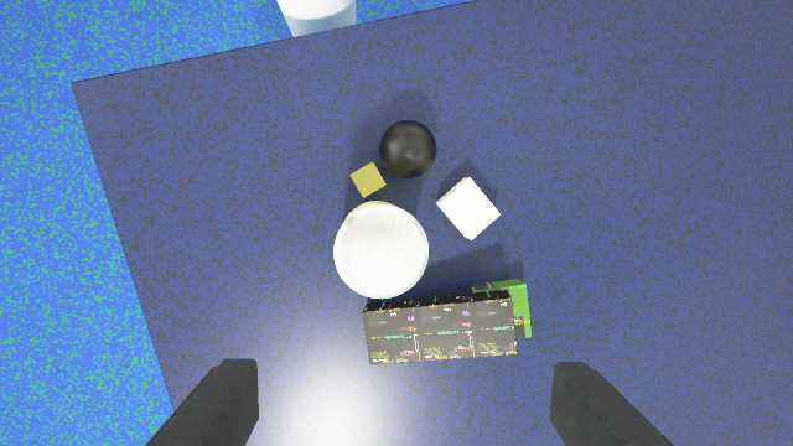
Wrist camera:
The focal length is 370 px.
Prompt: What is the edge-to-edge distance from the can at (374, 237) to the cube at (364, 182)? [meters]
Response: 0.005 m

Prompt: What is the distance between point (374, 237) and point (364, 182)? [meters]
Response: 0.095 m

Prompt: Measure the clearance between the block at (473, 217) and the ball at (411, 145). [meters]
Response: 0.034 m

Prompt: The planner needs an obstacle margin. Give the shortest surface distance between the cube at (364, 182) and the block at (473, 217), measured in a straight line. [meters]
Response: 0.057 m

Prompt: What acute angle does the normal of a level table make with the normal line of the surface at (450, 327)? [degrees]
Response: 12 deg

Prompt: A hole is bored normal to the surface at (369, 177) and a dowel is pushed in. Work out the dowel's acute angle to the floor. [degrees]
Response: 90 deg

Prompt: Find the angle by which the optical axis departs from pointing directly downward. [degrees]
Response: 7 deg

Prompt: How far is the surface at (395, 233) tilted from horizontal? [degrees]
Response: 0 deg

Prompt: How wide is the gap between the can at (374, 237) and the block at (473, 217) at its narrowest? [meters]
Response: 0.034 m

